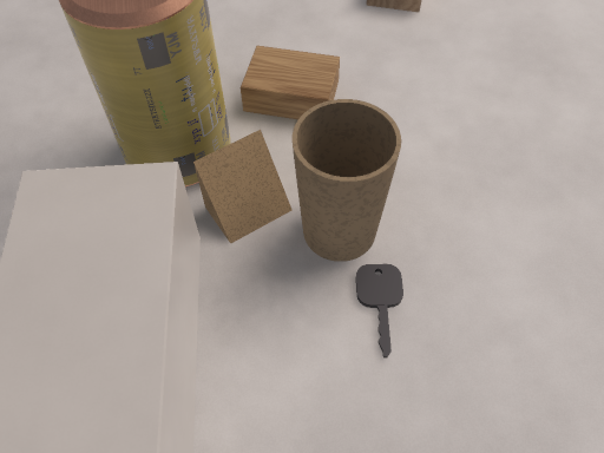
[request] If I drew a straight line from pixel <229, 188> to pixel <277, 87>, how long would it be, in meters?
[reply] 0.08 metres
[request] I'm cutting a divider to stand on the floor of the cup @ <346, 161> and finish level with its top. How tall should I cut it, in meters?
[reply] 0.07 metres
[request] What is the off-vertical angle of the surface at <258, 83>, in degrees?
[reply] 89°
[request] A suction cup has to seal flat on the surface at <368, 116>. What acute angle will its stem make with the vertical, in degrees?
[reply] 87°
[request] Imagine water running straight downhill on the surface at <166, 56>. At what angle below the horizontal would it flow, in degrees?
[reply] 90°
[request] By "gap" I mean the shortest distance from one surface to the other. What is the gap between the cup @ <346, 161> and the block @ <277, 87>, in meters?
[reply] 0.06 metres
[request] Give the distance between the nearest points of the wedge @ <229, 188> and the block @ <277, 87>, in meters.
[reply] 0.05 metres
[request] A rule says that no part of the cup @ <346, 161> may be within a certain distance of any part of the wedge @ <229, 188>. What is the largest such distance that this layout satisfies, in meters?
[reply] 0.01 metres
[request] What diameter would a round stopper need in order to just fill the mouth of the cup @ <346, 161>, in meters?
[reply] 0.05 metres
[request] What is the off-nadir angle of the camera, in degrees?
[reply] 33°
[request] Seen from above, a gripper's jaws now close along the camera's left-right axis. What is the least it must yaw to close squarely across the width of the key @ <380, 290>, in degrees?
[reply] 1°
